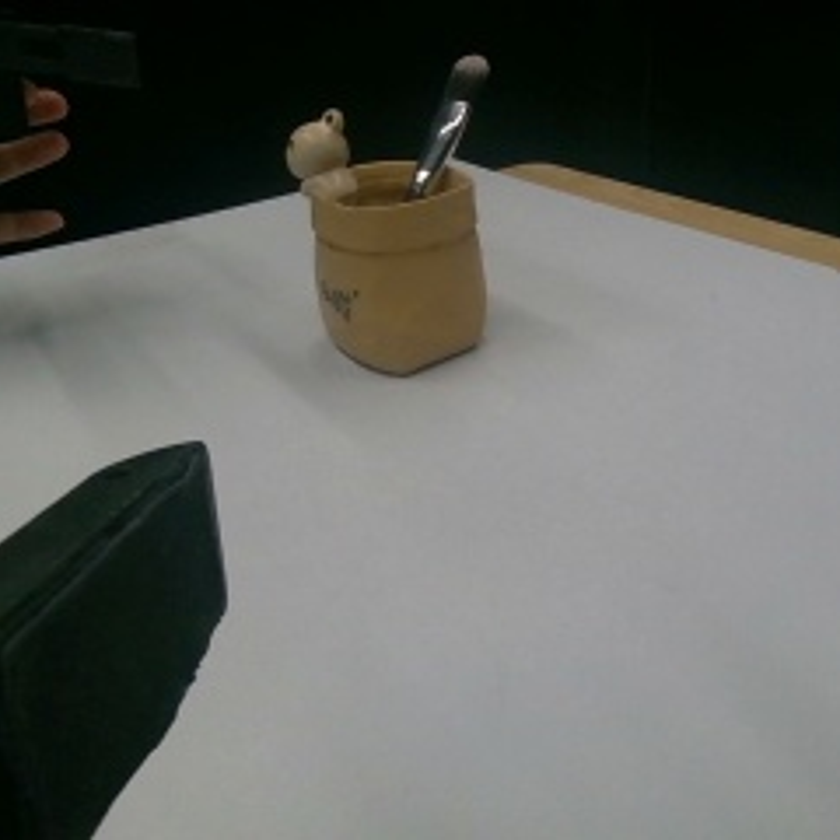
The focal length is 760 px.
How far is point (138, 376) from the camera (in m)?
0.355
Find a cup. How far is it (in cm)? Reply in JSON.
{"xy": [397, 253], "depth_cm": 31.4}
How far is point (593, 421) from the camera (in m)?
0.303
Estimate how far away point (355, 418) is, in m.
0.314
